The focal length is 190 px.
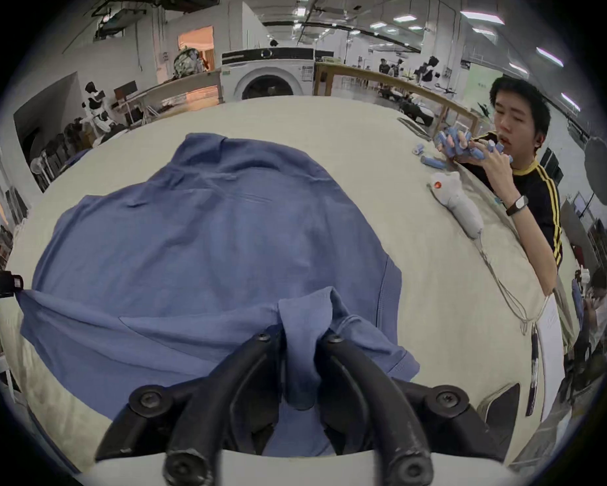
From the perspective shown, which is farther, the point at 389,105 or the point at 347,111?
the point at 389,105

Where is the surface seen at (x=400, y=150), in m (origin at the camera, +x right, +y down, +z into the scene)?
(0.224, -0.213, 0.361)

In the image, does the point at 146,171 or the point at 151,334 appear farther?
the point at 146,171

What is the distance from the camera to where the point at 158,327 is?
0.324 ft

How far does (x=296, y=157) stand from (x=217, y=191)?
11.1cm

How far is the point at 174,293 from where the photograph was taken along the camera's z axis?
12.4 centimetres

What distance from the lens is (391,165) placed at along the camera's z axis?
30.7cm

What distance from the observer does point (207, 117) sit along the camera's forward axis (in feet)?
1.566

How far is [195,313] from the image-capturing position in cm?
12.5

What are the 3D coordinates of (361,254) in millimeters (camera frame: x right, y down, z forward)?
(49, 9, 151)

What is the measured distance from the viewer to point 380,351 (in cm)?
10.2

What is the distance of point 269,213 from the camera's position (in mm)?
169

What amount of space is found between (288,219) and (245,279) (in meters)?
0.066

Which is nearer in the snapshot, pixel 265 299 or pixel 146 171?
pixel 265 299

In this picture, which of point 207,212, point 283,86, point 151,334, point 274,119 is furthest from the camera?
point 283,86

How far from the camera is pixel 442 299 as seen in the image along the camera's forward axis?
0.157 meters

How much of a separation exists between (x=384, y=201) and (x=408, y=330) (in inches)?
6.71

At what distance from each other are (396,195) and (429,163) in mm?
192

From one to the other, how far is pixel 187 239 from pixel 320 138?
0.328m

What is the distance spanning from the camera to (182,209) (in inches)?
6.78

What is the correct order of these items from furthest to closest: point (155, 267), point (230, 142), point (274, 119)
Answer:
point (274, 119)
point (230, 142)
point (155, 267)

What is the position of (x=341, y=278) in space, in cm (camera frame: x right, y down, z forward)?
(2.9, 2.6, 13.7)

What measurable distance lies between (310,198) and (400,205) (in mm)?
131
